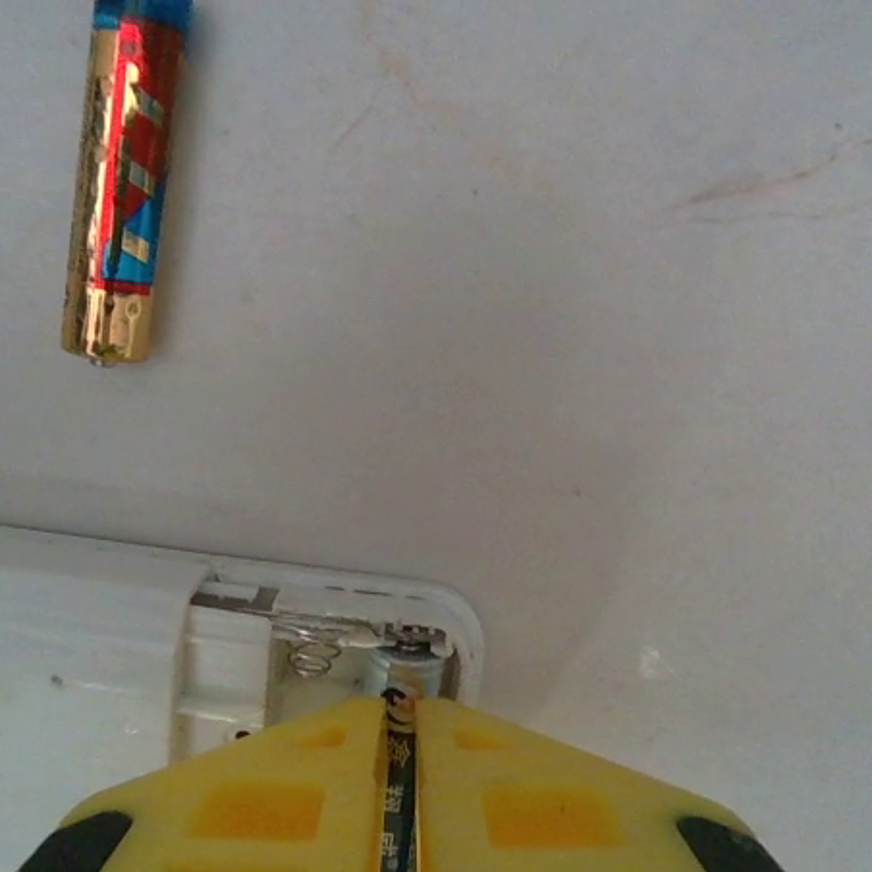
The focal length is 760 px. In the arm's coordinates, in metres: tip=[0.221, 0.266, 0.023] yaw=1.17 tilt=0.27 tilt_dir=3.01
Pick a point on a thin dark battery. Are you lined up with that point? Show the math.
Thin dark battery: pixel (396, 820)
Where the gripper would land: (408, 688)
Offset right in the image ≈ -0.001 m
Offset up in the image ≈ -0.010 m
Image right, in the arm's axes = (cos(yaw), sin(yaw)) = (cos(1.17), sin(1.17)) = (0.390, 0.921)
Image up, in the arm's axes = (-sin(yaw), cos(yaw)) = (-0.921, 0.390)
Move = offset right × image right + offset up × image up = -0.001 × (0.390, 0.921) + (-0.010) × (-0.921, 0.390) = (0.009, -0.005) m
Goal = tip + move = (0.221, 0.266) + (0.009, -0.005) = (0.230, 0.261) m
Length of the move = √(0.009² + (-0.005)²) = 0.010 m
Lined up (within 0.02 m)? 0.010 < 0.02, so yes
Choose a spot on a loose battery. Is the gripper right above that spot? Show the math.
Loose battery: pixel (130, 184)
Where the gripper would land: (408, 688)
Offset right in the image ≈ -0.032 m
Offset up in the image ≈ 0.066 m
Image right, in the arm's axes = (cos(yaw), sin(yaw)) = (cos(1.17), sin(1.17)) = (0.390, 0.921)
Image up, in the arm's axes = (-sin(yaw), cos(yaw)) = (-0.921, 0.390)
Move = offset right × image right + offset up × image up = -0.032 × (0.390, 0.921) + 0.066 × (-0.921, 0.390) = (-0.073, -0.004) m
Goal = tip + move = (0.221, 0.266) + (-0.073, -0.004) = (0.148, 0.262) m
Length of the move = √((-0.073)² + (-0.004)²) = 0.073 m
Lined up (within 0.02 m)? 0.073 ≥ 0.02, so no
